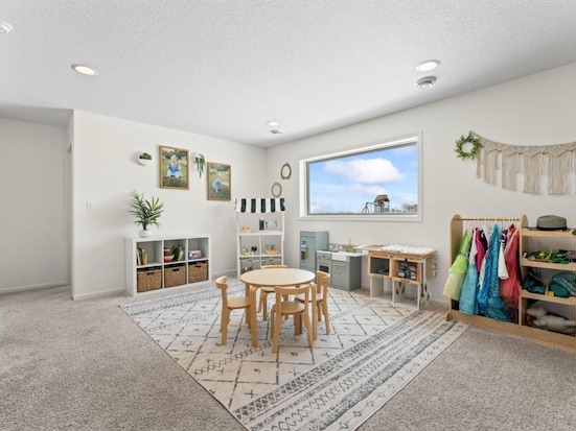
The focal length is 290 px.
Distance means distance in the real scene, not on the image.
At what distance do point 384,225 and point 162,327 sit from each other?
3035 mm

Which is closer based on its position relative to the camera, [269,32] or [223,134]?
[269,32]

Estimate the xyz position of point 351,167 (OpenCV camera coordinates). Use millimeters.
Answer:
(1037, -780, 4746)

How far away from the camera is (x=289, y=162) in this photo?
554cm

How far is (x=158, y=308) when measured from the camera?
137 inches

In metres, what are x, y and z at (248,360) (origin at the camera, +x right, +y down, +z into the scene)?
(-0.30, 1.10, 2.25)

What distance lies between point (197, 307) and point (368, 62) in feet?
10.4

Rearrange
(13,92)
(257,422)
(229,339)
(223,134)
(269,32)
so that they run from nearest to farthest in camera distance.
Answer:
(257,422)
(269,32)
(229,339)
(13,92)
(223,134)

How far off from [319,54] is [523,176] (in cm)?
237

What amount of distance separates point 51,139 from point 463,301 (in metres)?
5.97

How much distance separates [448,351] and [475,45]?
249cm

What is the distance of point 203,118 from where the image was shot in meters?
4.19

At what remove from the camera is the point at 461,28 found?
2139mm

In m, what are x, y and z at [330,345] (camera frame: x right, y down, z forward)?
(0.36, 1.10, 2.48)

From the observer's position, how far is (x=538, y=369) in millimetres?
2053

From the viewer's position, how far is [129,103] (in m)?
3.65

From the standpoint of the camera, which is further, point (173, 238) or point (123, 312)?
point (173, 238)

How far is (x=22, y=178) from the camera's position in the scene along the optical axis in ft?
14.3

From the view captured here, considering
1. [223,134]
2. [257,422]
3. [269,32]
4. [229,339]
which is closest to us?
[257,422]

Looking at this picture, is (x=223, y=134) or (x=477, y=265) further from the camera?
(x=223, y=134)

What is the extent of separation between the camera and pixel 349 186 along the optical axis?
4779mm

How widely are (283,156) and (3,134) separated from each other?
4.17m

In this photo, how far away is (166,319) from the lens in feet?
10.2
